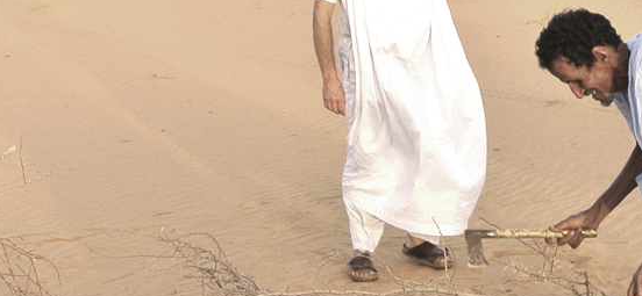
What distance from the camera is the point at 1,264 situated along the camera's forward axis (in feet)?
19.8

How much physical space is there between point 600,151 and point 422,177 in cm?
345

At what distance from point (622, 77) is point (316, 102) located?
7.52 metres

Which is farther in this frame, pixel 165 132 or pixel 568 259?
pixel 165 132

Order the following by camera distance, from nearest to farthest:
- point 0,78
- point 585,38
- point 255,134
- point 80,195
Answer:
point 585,38, point 80,195, point 255,134, point 0,78

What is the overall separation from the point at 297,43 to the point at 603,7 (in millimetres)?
4768

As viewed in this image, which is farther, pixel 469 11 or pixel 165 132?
pixel 469 11

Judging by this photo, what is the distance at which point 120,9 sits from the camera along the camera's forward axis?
54.5ft

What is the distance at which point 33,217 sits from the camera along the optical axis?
23.2 feet

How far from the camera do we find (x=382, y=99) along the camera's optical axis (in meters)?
5.15

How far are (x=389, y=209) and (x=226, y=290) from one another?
3.64 ft

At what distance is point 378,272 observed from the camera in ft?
17.9

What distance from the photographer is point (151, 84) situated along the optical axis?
1165cm

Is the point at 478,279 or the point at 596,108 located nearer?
the point at 478,279

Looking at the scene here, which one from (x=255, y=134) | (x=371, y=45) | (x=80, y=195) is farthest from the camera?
(x=255, y=134)

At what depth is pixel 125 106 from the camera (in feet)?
34.8

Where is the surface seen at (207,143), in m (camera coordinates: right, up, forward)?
(-0.91, 0.04, 9.10)

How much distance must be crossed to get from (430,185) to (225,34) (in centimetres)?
1010

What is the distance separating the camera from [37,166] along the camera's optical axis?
8.44m

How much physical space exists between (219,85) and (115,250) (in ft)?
17.9

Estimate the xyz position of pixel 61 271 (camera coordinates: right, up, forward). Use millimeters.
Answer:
(-1351, -646, 5903)

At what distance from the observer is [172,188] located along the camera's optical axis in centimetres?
773

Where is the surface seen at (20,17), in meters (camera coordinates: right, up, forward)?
(-4.14, 1.80, 15.81)
